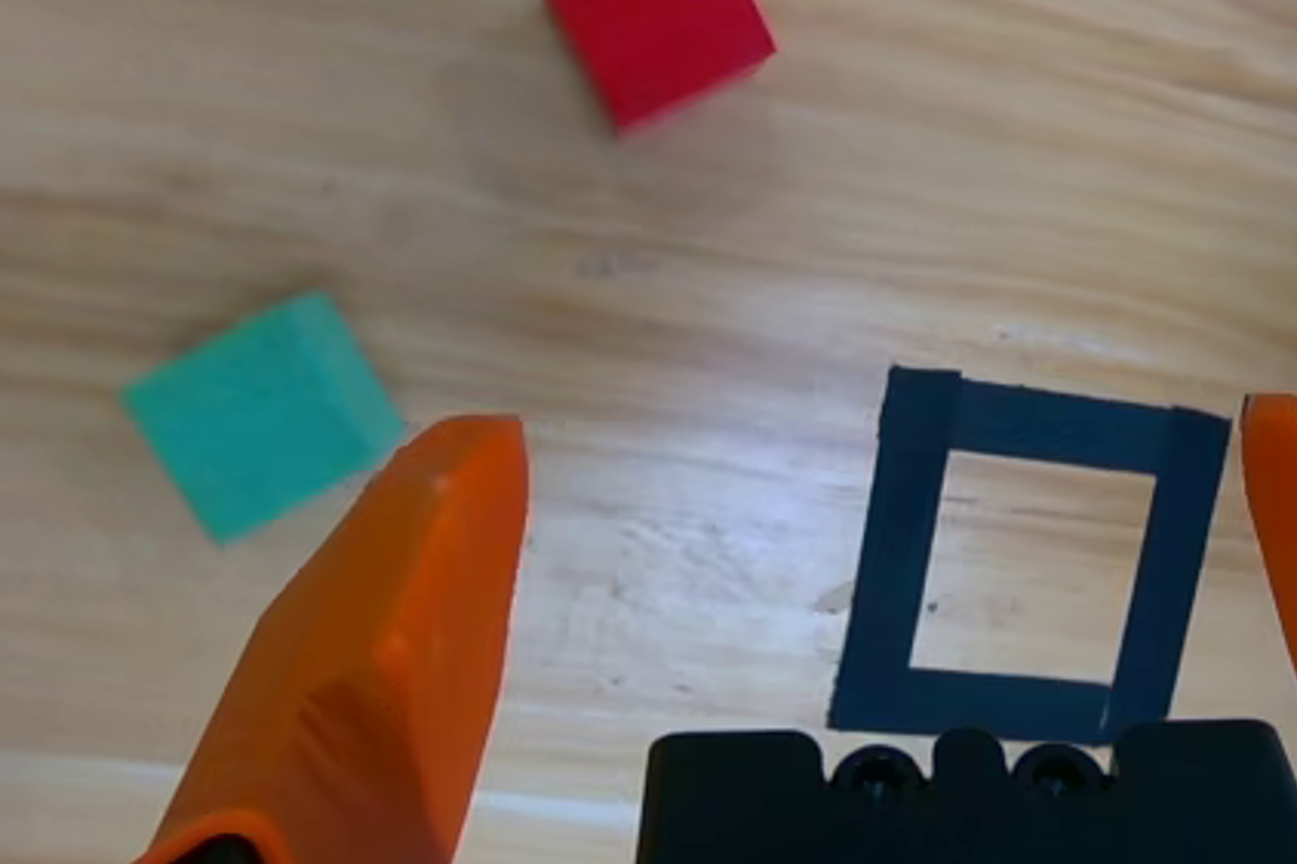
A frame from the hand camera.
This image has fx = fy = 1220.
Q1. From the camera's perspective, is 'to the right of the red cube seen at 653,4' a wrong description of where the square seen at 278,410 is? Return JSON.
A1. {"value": "yes"}

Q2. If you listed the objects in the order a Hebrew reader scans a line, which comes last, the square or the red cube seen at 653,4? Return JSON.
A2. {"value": "the square"}

